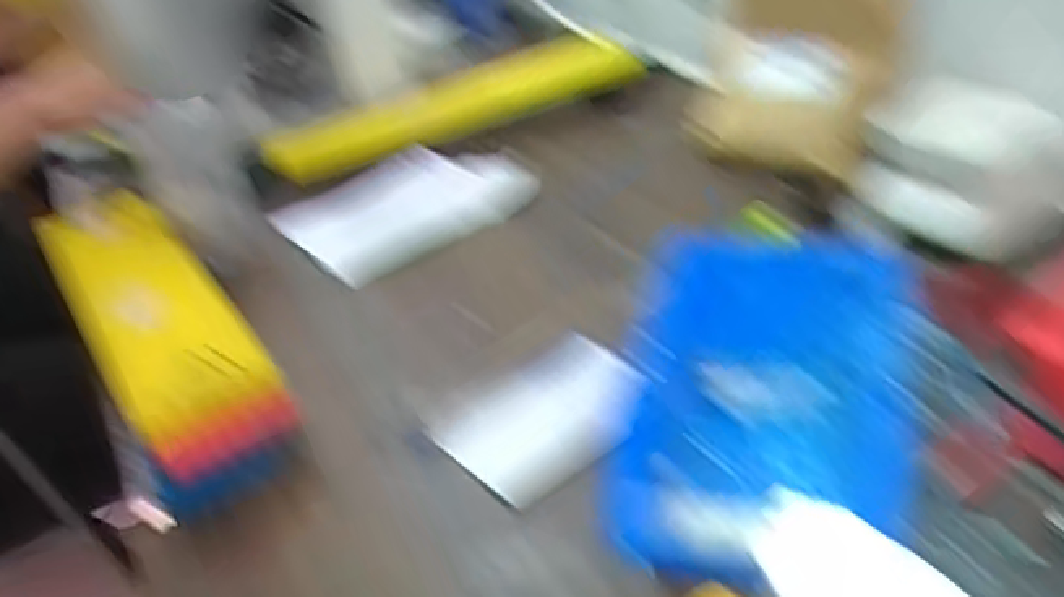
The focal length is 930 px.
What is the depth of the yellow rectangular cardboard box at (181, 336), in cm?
66.5
